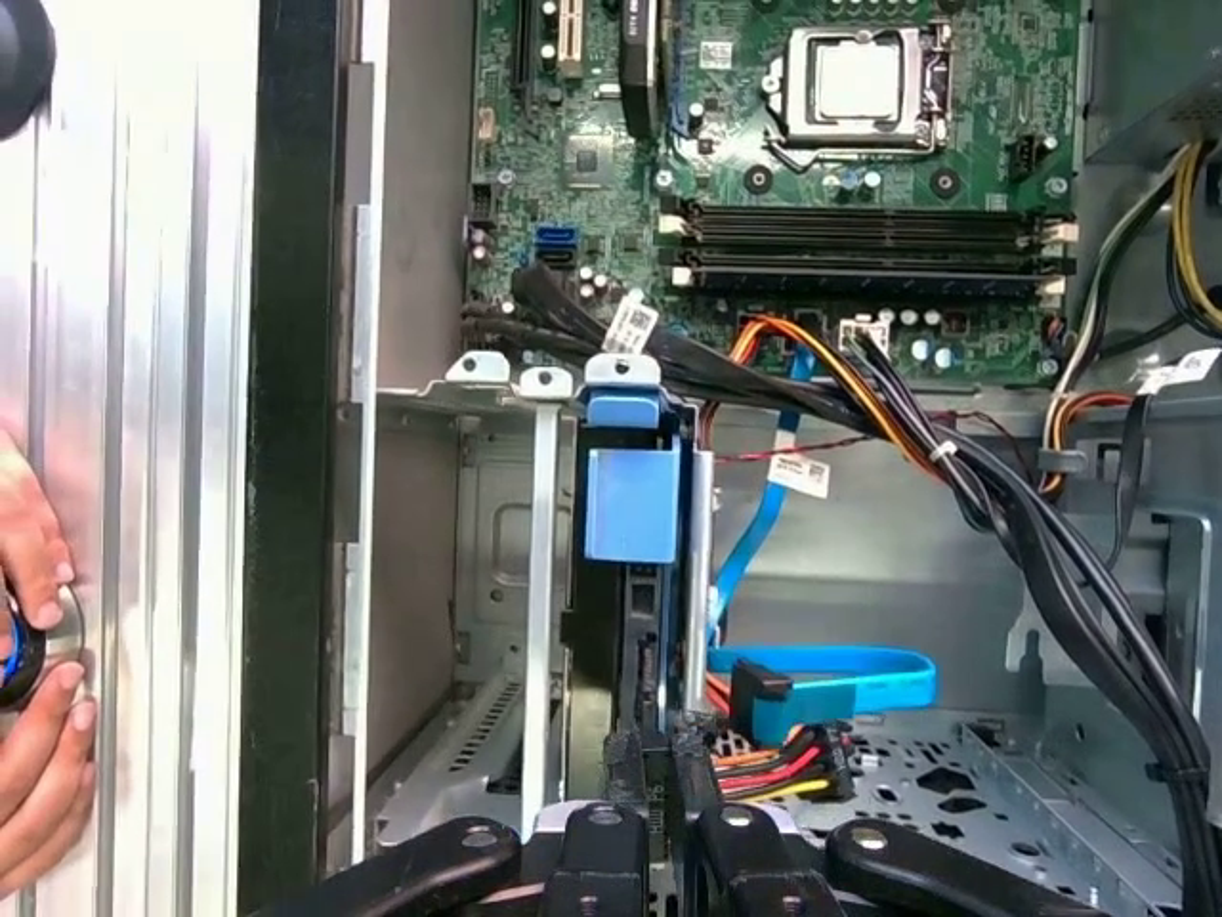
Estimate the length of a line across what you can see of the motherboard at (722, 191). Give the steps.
Real span: about 24.1 cm
Opposite edges: (472, 191), (1072, 191)
Apparent span = 1072 - 472 = 600 px
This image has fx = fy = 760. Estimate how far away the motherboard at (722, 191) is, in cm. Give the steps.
Depth = focal length * real span / apparent span = 760 * 24.1 / 600 = 30.5 cm
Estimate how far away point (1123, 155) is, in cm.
29.8
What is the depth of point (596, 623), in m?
0.18
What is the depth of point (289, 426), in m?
0.17
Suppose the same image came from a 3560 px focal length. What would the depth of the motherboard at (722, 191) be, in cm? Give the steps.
Depth = focal length * real span / apparent span = 3560 * 24.1 / 600 = 143.0 cm
